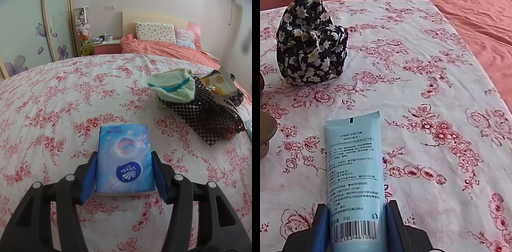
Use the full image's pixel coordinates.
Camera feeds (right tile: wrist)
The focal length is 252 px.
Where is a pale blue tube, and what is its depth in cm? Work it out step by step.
Position in the image: (355, 168)
Edges: (328, 197), (384, 195)
Apparent size = √((384 - 328)² + (197 - 195)²) = 56 px
Actual size ≈ 2.7 cm
Distance = focal length × actual size / apparent size = 252 × 2.7 / 56 = 12.2 cm
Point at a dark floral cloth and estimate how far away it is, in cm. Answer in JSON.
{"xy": [310, 50], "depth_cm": 17.1}
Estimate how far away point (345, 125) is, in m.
0.15
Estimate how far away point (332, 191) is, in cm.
12.4
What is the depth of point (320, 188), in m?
0.14
